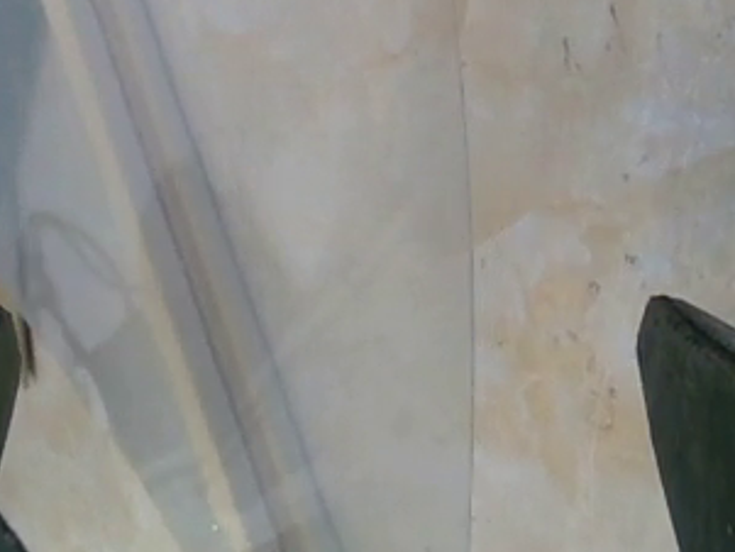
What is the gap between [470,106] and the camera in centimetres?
19.7

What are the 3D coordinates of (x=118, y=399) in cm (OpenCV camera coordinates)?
(-8.6, 4.2, 36.7)

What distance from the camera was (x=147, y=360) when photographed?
0.339 metres

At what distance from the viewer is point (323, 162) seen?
0.239 m

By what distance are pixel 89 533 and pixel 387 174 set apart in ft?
0.853

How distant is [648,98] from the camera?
0.165m

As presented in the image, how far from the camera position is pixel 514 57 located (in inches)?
7.30

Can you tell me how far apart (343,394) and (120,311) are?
0.401ft

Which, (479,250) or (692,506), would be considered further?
(479,250)

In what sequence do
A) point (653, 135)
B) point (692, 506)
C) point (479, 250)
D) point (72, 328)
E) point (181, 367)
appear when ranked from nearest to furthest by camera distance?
point (692, 506), point (653, 135), point (479, 250), point (181, 367), point (72, 328)

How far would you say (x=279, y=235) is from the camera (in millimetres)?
262

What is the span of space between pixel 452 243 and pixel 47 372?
0.260m

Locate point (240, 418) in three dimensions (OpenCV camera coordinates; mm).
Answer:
(-35, 39, 296)

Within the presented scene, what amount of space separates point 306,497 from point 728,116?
0.161 metres

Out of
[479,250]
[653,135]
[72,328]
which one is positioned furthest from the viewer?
[72,328]

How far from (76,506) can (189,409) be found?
13.2 centimetres

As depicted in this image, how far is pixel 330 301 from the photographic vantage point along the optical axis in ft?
0.817

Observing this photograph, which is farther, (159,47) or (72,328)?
(72,328)

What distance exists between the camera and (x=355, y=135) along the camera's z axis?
22.7 centimetres

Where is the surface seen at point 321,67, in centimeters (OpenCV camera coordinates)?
(-1.0, -4.7, 23.3)

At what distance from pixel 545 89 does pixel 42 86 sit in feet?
0.772

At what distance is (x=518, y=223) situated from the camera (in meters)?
0.194
